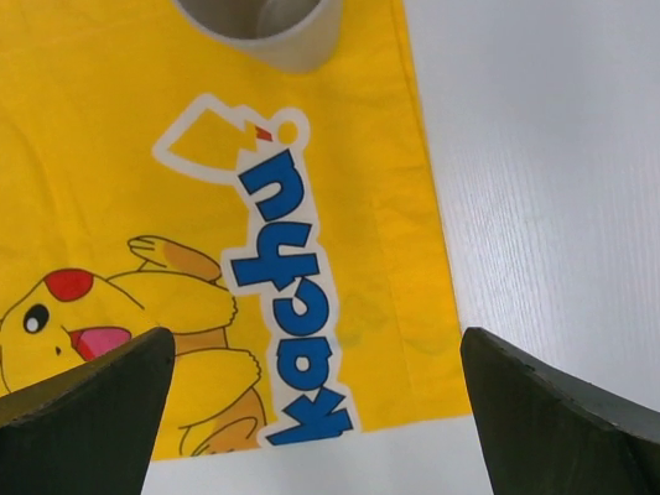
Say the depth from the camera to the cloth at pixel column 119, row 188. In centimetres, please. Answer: approximately 37.6 cm
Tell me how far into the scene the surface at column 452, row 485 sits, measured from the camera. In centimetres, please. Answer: approximately 38.9 cm
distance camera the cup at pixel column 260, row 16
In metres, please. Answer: approximately 0.346 m
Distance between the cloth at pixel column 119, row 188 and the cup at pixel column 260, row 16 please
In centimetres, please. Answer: approximately 16.6 cm
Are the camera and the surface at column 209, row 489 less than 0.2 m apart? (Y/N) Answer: N
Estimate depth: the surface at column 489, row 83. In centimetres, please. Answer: approximately 33.7 cm
